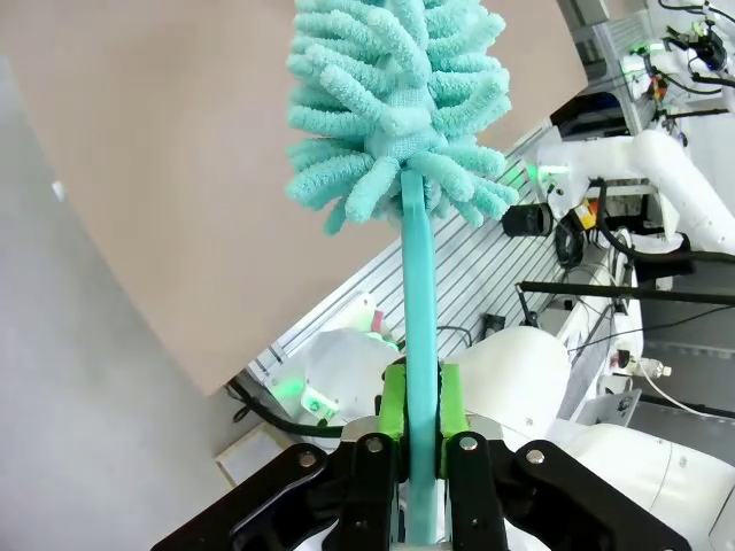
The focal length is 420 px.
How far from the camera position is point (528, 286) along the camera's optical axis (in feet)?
2.757

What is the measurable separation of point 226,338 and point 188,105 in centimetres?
27.0

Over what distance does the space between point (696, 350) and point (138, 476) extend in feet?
11.235

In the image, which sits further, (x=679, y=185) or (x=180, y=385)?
(x=180, y=385)

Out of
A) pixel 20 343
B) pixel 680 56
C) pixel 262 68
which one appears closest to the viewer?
pixel 262 68

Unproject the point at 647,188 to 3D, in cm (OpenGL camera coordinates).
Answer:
(148.5, 49.4, -184.9)

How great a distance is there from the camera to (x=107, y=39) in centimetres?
33.9

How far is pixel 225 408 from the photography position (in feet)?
4.300

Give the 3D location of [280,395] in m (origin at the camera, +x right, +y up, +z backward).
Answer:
(-0.143, -0.184, -0.644)

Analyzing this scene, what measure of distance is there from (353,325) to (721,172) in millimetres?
3659

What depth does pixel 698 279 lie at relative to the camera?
8.332 ft

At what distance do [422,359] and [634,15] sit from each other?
2788 mm

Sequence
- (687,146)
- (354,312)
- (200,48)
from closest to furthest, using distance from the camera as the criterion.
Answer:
(200,48) → (354,312) → (687,146)

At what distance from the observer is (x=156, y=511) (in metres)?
1.155

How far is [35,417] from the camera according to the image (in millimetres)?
919

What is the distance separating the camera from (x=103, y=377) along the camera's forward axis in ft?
3.504

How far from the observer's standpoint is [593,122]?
7.346ft

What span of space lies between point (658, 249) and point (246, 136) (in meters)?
2.389

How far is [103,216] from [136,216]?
1.41 inches

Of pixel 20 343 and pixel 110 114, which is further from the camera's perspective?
pixel 20 343

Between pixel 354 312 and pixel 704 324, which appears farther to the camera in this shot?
pixel 704 324

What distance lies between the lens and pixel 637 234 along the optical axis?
84.74 inches

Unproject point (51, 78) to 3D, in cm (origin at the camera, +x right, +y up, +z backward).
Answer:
(-33.6, 21.4, -30.8)
